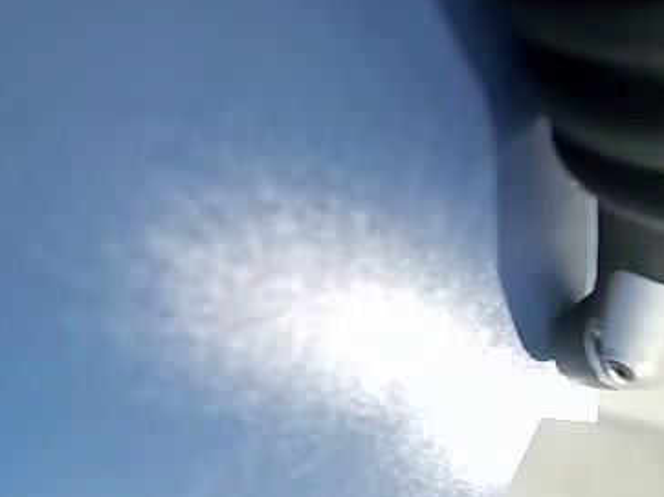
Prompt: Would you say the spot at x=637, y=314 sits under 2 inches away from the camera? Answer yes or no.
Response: No.

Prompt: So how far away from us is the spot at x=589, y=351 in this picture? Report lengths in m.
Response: 0.112 meters.

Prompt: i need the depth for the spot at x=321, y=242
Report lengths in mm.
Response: 63 millimeters.

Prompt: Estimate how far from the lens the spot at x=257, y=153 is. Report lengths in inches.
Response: 2.2 inches.

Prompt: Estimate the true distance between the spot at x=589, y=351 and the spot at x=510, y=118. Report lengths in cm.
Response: 5.4 centimeters.

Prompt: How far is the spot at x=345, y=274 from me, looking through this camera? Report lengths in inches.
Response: 2.6 inches.

